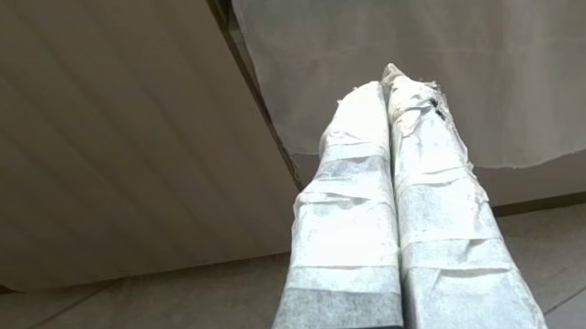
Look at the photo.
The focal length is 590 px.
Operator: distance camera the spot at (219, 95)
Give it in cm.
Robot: about 48.3 cm
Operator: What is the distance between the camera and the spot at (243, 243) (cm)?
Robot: about 72.0 cm
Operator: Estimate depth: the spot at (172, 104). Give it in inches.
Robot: about 19.3 in
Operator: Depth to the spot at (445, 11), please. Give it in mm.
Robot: about 418 mm
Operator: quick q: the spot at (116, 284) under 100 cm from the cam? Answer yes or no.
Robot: yes
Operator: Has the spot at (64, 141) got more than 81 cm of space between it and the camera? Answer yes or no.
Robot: no
